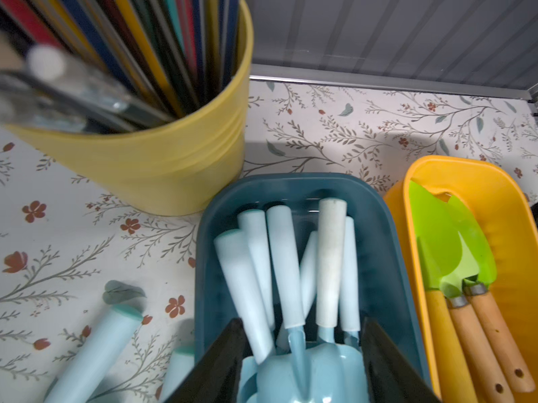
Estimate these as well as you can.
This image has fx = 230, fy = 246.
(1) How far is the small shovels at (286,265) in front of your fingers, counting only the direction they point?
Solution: 90 mm
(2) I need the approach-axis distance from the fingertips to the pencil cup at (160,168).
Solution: 33 mm
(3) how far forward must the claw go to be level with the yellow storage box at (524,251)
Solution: 136 mm
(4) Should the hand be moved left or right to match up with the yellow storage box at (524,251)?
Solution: right
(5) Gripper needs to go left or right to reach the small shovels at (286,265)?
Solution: left
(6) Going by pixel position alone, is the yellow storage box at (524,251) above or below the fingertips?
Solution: above
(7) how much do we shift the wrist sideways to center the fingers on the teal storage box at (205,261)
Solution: left by 67 mm
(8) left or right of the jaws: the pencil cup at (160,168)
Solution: left
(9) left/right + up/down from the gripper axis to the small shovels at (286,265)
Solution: left by 12 mm and down by 48 mm
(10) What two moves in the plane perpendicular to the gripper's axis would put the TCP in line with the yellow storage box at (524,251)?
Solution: right by 245 mm and down by 69 mm
